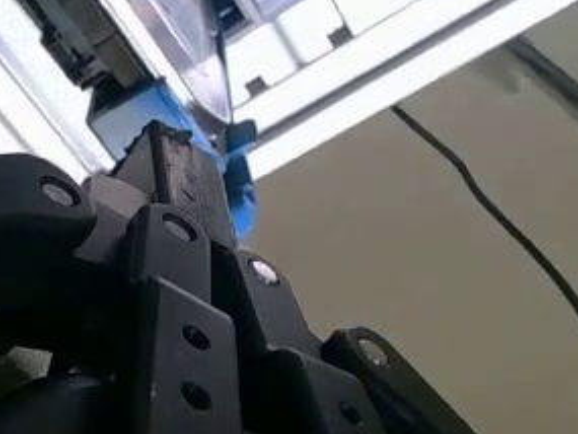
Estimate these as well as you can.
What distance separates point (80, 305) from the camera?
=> Looks like 0.11 m.
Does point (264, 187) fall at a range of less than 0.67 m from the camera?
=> No.
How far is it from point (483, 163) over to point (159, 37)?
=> They're about 1.27 m apart.
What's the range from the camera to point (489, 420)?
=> Depth: 1.82 m.
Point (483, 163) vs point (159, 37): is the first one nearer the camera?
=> No.
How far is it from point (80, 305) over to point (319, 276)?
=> Estimated: 1.40 m.
